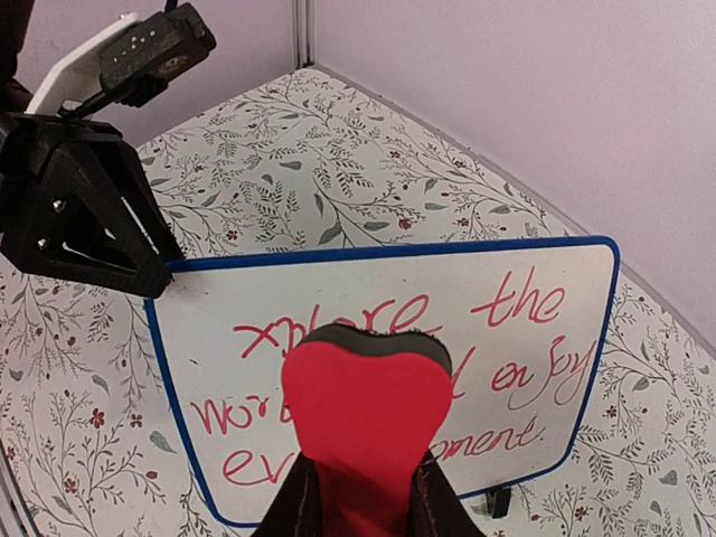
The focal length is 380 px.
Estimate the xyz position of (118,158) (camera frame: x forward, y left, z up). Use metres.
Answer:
(0.169, 0.128, 0.058)

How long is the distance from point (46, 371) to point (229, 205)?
0.30 metres

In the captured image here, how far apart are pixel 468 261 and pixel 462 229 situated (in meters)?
0.26

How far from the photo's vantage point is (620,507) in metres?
0.27

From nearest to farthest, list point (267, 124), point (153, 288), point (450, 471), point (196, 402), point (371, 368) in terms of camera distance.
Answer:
point (371, 368) → point (153, 288) → point (196, 402) → point (450, 471) → point (267, 124)

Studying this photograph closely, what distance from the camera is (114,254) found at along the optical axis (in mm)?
170

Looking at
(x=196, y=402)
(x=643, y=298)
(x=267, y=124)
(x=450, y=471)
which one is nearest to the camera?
(x=196, y=402)

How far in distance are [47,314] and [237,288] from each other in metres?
0.35

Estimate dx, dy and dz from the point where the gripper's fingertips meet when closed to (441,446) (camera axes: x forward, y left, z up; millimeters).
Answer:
(146, -55, -72)

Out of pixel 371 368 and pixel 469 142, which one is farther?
pixel 469 142

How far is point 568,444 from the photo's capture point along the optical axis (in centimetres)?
26.7

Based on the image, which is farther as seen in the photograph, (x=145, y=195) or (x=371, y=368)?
(x=145, y=195)

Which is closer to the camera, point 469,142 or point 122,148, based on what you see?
point 122,148

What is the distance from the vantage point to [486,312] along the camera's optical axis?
214 mm

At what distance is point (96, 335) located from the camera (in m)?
0.34

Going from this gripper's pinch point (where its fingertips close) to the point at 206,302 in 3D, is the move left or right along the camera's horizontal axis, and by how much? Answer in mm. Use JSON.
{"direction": "left", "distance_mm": 77}

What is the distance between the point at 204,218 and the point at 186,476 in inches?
11.45

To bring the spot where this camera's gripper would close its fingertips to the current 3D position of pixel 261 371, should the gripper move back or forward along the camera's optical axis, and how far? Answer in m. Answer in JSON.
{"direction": "forward", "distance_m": 0.105}

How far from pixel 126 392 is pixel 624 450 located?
19.98 inches

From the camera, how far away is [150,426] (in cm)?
29.5

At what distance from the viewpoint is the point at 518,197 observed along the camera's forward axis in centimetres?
48.6

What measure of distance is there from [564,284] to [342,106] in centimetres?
47.7

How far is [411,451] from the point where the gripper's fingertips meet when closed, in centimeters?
2.2

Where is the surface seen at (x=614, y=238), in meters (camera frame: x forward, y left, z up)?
(0.442, -0.349, 0.038)

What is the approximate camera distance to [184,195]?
0.46m

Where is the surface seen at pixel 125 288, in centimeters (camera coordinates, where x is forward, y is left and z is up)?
(15.5, 10.9, -1.0)

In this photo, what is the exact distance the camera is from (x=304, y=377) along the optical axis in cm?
7.9
